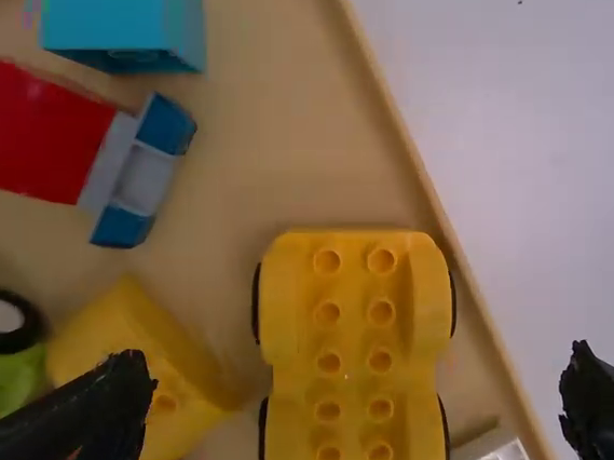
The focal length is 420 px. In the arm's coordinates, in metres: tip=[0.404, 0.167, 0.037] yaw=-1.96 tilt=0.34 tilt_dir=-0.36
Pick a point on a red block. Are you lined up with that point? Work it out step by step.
Red block: pixel (52, 138)
Spot straight below the gripper: (355, 327)
Offset right in the image ≈ -0.084 m
Offset up in the image ≈ 0.055 m
Image right, in the arm's axes = (cos(yaw), sin(yaw)) = (cos(-1.96), sin(-1.96)) = (-0.379, -0.925)
Image up, in the arm's axes = (-sin(yaw), cos(yaw)) = (0.925, -0.379)
Move = offset right · image right + offset up · image up = -0.084 · (-0.379, -0.925) + 0.055 · (0.925, -0.379) = (0.083, 0.057) m
New position = tip + move = (0.404, 0.167) + (0.083, 0.057) = (0.487, 0.224) m
Length of the move = √(0.083² + 0.057²) = 0.101 m
Lined up (within 0.02 m)? 0.101 ≥ 0.02, so no
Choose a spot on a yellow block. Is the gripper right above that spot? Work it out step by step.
Yellow block: pixel (182, 378)
Spot straight below the gripper: (355, 327)
Offset right in the image ≈ -0.055 m
Offset up in the image ≈ -0.019 m
Image right, in the arm's axes = (cos(yaw), sin(yaw)) = (cos(-1.96), sin(-1.96)) = (-0.379, -0.925)
Image up, in the arm's axes = (-sin(yaw), cos(yaw)) = (0.925, -0.379)
Move = offset right · image right + offset up · image up = -0.055 · (-0.379, -0.925) + (-0.019) · (0.925, -0.379) = (0.003, 0.058) m
New position = tip + move = (0.404, 0.167) + (0.003, 0.058) = (0.407, 0.225) m
Length of the move = √(0.003² + 0.058²) = 0.058 m
Lined up (within 0.02 m)? 0.058 ≥ 0.02, so no
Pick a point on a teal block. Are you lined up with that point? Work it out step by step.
Teal block: pixel (122, 15)
Spot straight below the gripper: (355, 327)
Offset right in the image ≈ -0.060 m
Offset up in the image ≈ 0.086 m
Image right, in the arm's axes = (cos(yaw), sin(yaw)) = (cos(-1.96), sin(-1.96)) = (-0.379, -0.925)
Image up, in the arm's axes = (-sin(yaw), cos(yaw)) = (0.925, -0.379)
Move = offset right · image right + offset up · image up = -0.060 · (-0.379, -0.925) + 0.086 · (0.925, -0.379) = (0.102, 0.023) m
New position = tip + move = (0.404, 0.167) + (0.102, 0.023) = (0.506, 0.190) m
Length of the move = √(0.102² + 0.023²) = 0.105 m
Lined up (within 0.02 m)? 0.105 ≥ 0.02, so no
